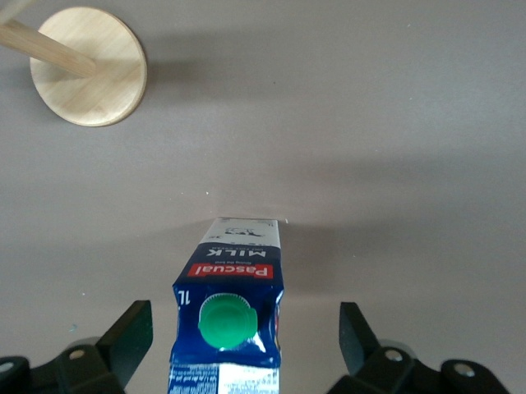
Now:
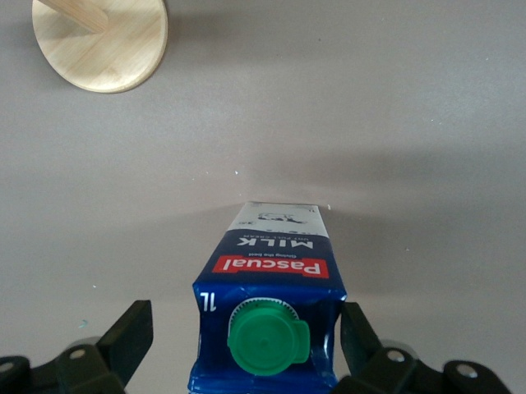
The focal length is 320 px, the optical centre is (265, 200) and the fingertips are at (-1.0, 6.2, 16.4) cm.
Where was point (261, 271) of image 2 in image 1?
[224, 274]
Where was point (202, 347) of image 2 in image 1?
[180, 330]
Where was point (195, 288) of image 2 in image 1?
[174, 288]
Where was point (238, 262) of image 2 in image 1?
[207, 268]
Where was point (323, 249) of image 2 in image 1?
[273, 257]
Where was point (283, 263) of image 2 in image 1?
[241, 268]
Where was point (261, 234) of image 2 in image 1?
[226, 246]
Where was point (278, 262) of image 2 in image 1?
[236, 267]
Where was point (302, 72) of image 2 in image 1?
[260, 109]
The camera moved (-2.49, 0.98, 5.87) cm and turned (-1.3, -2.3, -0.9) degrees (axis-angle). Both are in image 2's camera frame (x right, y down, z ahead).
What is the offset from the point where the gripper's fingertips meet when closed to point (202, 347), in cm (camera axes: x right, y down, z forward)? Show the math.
In image 1: (180, 330)
Lens distortion: small
Corrected for the turn = (180, 330) rotated by (1.3, 2.3, 0.9) degrees = (192, 319)
Shift in y = 319 - 347 = -28 px
Pixels from centre = 319 - 200 = 119 px
Depth = (focal length * move down - pixels from centre * move ahead) / shift = (320 * 0.98 - 119 * 5.87) / (-28) = (313.6 - 698.53) / (-28) = -384.93 / (-28) = 13.7 cm
Right of the camera = (x - centre x) * depth / focal length = (202 - 265) * 13.7 / 320 = -2.7 cm
Down from the camera = (y - centre y) * depth / focal length = (347 - 200) * 13.7 / 320 = 6.3 cm
From the fingertips = (right, down, depth) - fingertips = (-2.7, 6.3, 13.7) - (-1.0, 6.2, 16.4) = (-1.7, 0.1, -2.7) cm
Between the fingers? maybe
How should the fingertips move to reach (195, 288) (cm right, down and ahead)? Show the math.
In image 1: (174, 288)
Lens distortion: small
Corrected for the turn = (174, 288) rotated by (1.3, 2.3, 0.9) degrees = (187, 278)
Shift in y = 278 - 288 = -10 px
Pixels from centre = 278 - 200 = 78 px
Depth = (focal length * move down - pixels from centre * move ahead) / shift = (320 * 0.98 - 78 * 5.87) / (-10) = (313.6 - 457.86) / (-10) = -144.26 / (-10) = 14.4 cm
Right of the camera = (x - centre x) * depth / focal length = (195 - 265) * 14.4 / 320 = -3.1 cm
Down from the camera = (y - centre y) * depth / focal length = (288 - 200) * 14.4 / 320 = 4.0 cm
From the fingertips = (right, down, depth) - fingertips = (-3.1, 4.0, 14.4) - (-1.0, 6.2, 16.4) = (-2.1, -2.2, -2.0) cm
Between the fingers? no
